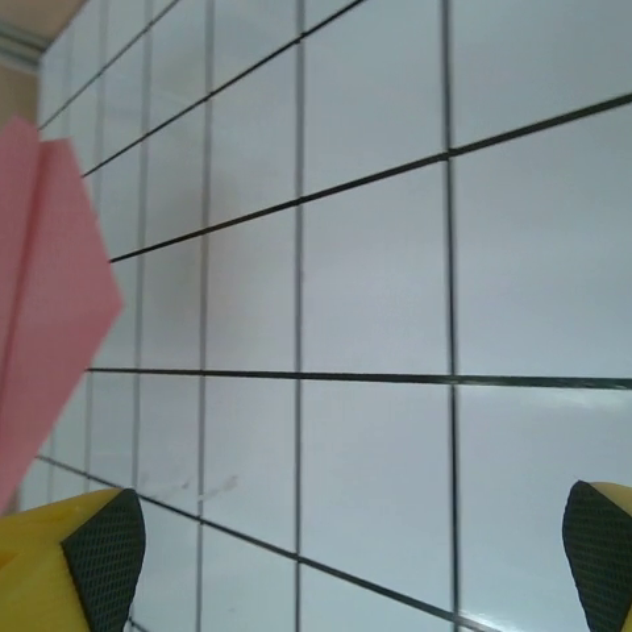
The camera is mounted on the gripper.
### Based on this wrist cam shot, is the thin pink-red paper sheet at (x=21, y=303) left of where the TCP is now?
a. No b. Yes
b

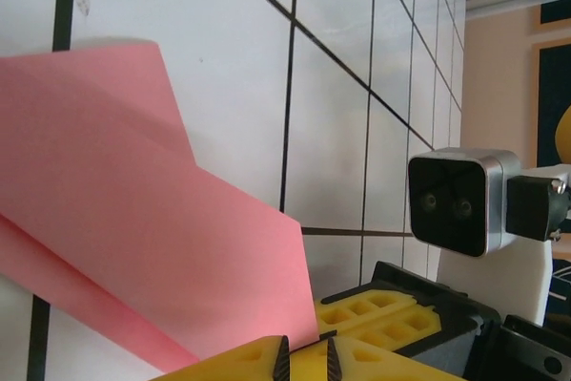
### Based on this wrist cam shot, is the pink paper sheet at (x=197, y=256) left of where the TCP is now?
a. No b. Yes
b

